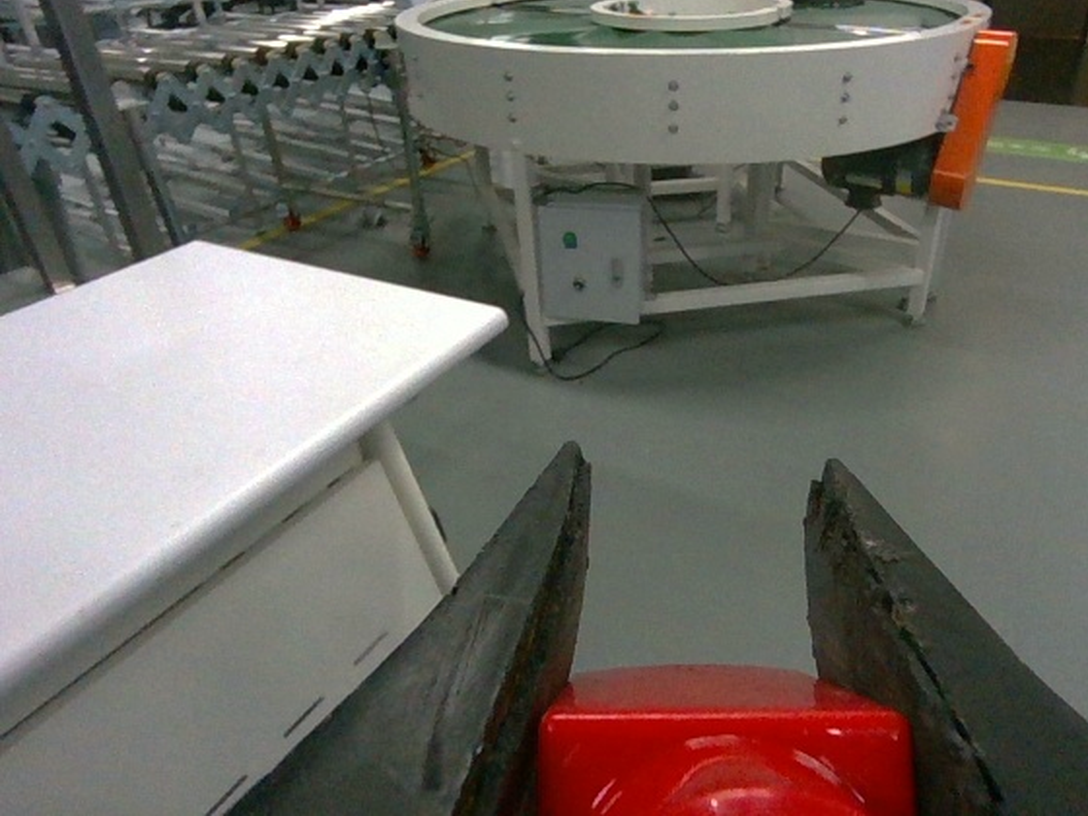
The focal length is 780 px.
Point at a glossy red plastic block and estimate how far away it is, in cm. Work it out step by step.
Location: (642, 739)
Endpoints: (541, 741), (910, 741)
Size in pixels = 910 - 541 = 369 px
Real size: about 3.1 cm
Distance = focal length * real size / size in pixels = 780 * 3.1 / 369 = 6.6 cm
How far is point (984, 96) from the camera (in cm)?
184.5
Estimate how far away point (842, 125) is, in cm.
169.0
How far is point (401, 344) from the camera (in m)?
0.72
